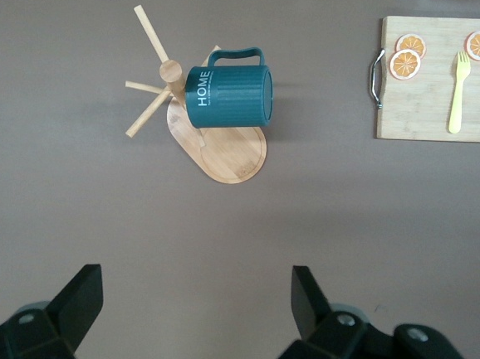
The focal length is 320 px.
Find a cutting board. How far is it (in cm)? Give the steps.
Location: (414, 114)
Edges: (428, 139), (432, 17)
Size in the image = √((432 − 428)² + (139 − 17)²) = 122 px
True size ≈ 23.6 cm
Depth = focal length × true size ÷ size in the image = 320 × 23.6 ÷ 122 = 61.9 cm
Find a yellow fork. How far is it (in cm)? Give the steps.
Location: (464, 64)
Edges: (455, 132), (464, 52)
Size in the image = √((464 − 455)² + (132 − 52)²) = 81 px
True size ≈ 15.6 cm
Depth = focal length × true size ÷ size in the image = 320 × 15.6 ÷ 81 = 61.6 cm
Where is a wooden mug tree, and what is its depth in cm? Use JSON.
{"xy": [229, 155], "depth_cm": 62.7}
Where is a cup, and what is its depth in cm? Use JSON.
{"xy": [224, 95], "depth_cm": 38.6}
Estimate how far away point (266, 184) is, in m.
0.642
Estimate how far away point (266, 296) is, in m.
0.653
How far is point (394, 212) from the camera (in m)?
0.651
